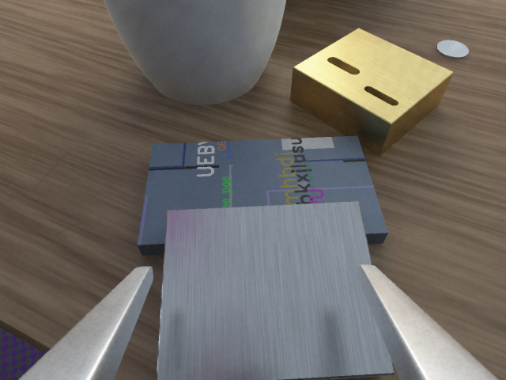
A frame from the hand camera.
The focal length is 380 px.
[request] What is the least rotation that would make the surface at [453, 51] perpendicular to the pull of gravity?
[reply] 0 degrees
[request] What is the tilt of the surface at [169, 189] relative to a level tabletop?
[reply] 0 degrees
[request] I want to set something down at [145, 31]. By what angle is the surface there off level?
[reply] 84 degrees
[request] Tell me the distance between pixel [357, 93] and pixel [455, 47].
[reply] 14 cm
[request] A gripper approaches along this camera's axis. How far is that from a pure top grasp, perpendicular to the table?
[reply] 38 degrees
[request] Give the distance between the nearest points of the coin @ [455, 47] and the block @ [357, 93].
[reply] 6 cm
